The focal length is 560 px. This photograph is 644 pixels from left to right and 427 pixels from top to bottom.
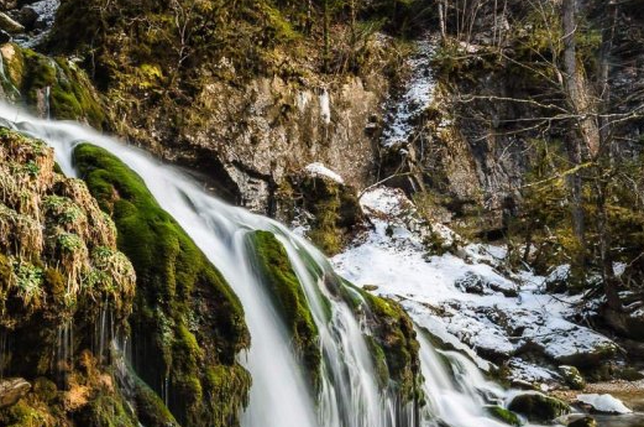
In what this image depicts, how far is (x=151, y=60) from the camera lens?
13721 mm

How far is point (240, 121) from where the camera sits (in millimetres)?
14986

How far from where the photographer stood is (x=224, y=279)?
5.82 m

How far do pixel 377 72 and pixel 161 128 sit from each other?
9.59m

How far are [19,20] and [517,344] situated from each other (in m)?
15.4

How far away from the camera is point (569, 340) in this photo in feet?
37.2

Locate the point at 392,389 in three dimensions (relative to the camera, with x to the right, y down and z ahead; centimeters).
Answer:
(94, 237, 754)

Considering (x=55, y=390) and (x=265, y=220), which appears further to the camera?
(x=265, y=220)

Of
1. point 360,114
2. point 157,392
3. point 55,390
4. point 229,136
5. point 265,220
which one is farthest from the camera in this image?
point 360,114

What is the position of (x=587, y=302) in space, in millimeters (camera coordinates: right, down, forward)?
(5732, 1948, 12572)

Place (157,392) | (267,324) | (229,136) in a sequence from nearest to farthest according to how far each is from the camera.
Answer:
(157,392), (267,324), (229,136)

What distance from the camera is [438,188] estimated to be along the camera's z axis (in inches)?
752

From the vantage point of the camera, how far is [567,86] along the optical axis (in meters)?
10.4

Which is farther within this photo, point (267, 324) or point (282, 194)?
point (282, 194)

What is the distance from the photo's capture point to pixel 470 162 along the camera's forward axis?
67.8ft

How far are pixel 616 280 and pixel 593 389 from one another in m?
2.65

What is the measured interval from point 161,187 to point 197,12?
27.1ft

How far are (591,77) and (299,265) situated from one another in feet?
67.2

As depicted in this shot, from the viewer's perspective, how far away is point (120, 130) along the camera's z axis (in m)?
12.0

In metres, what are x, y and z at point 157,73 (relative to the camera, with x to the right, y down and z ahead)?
(-4.05, -3.43, 13.54)

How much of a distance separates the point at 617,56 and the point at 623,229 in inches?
656

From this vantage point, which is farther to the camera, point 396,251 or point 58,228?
point 396,251

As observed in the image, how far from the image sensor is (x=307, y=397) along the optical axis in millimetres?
6274
